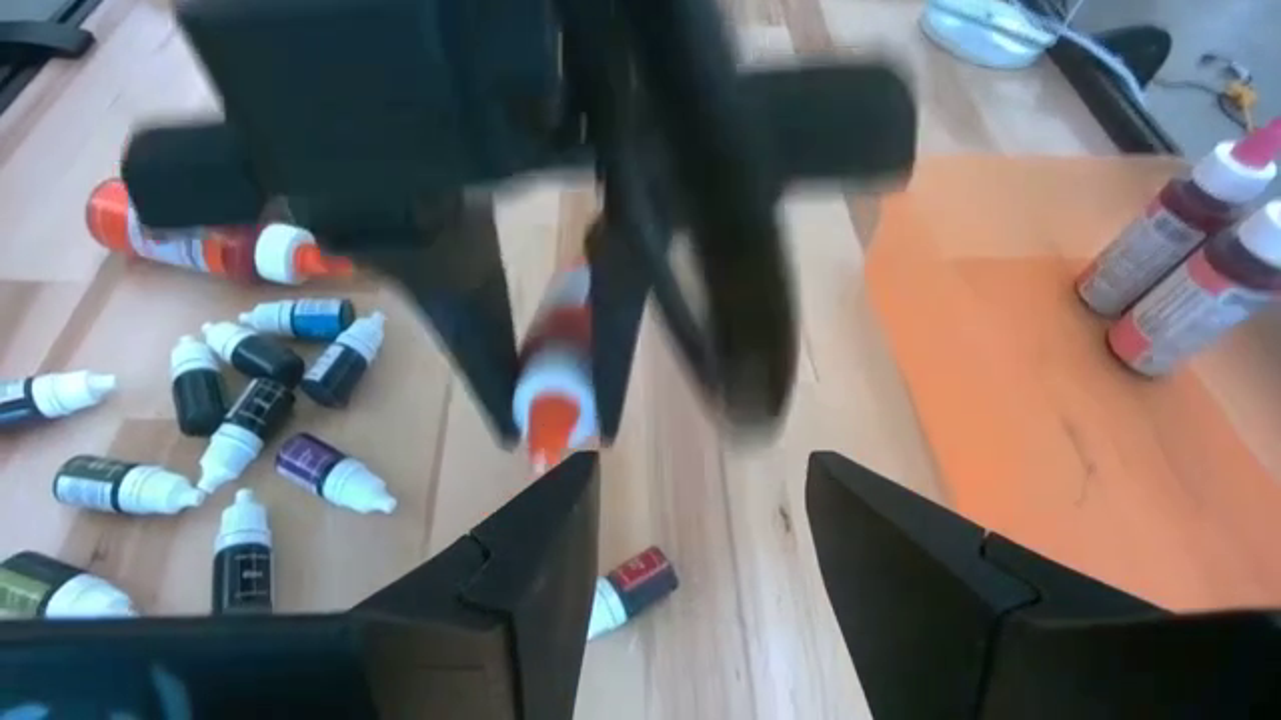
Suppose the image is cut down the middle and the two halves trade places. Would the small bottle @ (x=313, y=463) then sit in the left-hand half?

no

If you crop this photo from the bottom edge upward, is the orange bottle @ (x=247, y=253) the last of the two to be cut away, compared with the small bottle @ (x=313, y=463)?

yes

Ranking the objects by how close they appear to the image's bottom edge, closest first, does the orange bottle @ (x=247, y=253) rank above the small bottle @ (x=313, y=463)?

no

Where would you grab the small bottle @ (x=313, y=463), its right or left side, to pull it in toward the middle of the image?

right

